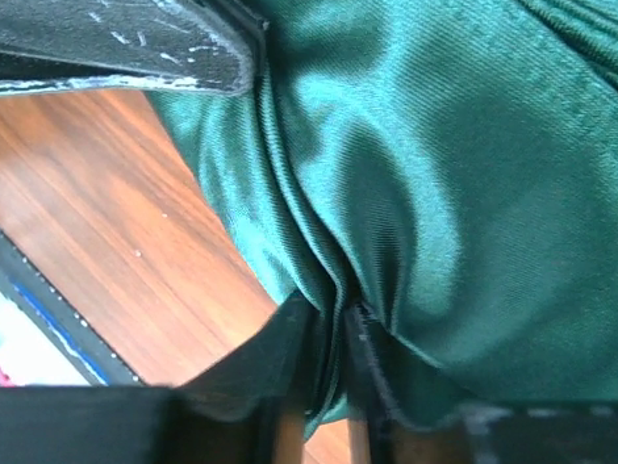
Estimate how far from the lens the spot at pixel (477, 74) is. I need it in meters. 0.091 meters
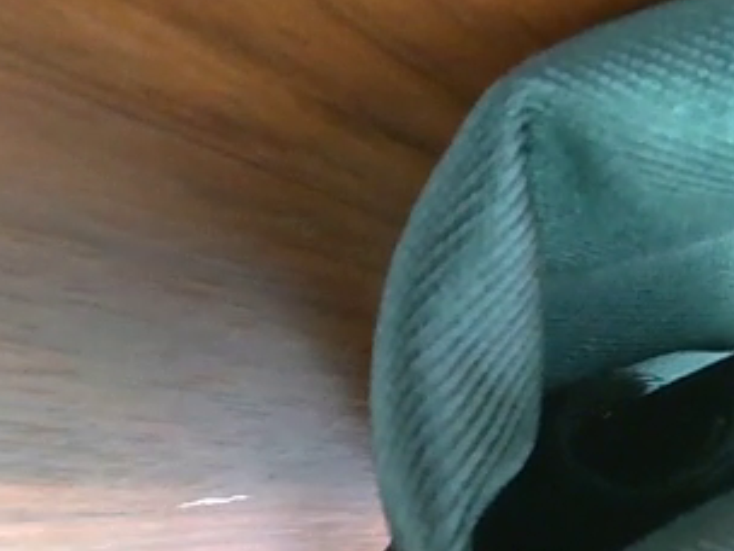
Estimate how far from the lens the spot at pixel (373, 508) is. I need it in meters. 0.144 meters
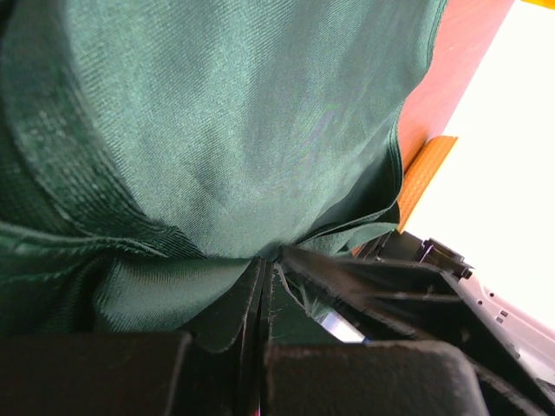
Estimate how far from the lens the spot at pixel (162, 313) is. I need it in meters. 0.097 meters
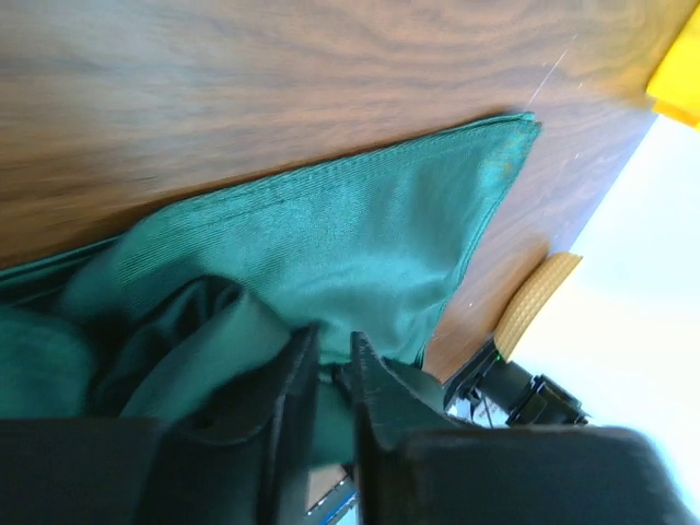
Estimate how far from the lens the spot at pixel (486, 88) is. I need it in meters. 0.151 meters
